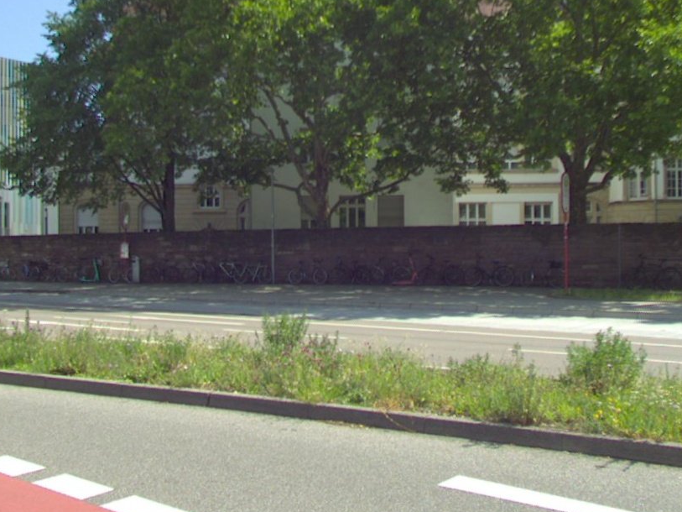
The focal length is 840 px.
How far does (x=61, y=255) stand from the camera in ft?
129

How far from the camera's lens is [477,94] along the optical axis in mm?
32265

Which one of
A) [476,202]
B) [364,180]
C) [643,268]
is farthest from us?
[476,202]

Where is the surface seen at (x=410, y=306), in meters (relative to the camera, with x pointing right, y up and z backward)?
(1.84, -1.34, -23.03)

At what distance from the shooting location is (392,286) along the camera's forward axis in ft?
102

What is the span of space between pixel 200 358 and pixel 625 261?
76.1 ft

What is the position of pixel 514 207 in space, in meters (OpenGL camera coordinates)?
(11.95, 3.32, -59.37)

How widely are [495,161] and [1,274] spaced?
24.1 metres

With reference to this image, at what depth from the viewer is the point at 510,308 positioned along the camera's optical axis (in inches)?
841

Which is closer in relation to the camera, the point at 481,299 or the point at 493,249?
the point at 481,299

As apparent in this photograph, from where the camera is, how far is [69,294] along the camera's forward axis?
3274 cm

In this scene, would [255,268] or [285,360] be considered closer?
[285,360]

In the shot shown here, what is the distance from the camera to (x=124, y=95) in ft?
94.2

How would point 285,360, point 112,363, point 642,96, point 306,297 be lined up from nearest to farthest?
point 285,360, point 112,363, point 642,96, point 306,297

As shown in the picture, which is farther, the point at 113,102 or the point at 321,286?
the point at 321,286

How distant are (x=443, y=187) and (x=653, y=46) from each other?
659 inches

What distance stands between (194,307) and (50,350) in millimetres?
16745

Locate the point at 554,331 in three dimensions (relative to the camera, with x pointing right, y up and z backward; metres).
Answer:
(4.31, -1.49, -17.55)

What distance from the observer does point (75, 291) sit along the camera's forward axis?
34.5 metres

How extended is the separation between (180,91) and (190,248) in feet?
27.2

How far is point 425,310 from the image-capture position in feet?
74.4

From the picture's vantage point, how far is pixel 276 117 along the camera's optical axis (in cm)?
3543

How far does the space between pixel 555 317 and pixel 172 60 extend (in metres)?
20.1
